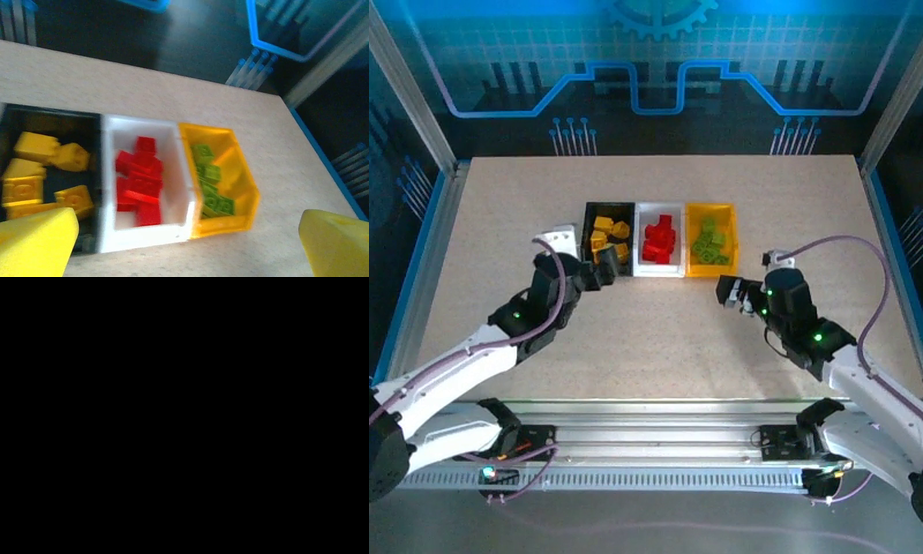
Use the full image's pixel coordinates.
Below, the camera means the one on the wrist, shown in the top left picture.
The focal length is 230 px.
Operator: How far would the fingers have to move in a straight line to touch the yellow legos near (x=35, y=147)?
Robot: The fingertips are 29 cm from the yellow legos near (x=35, y=147).
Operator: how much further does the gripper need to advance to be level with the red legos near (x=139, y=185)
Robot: Something like 18 cm.
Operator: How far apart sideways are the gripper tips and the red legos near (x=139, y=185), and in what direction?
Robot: About 7 cm to the left, I think.
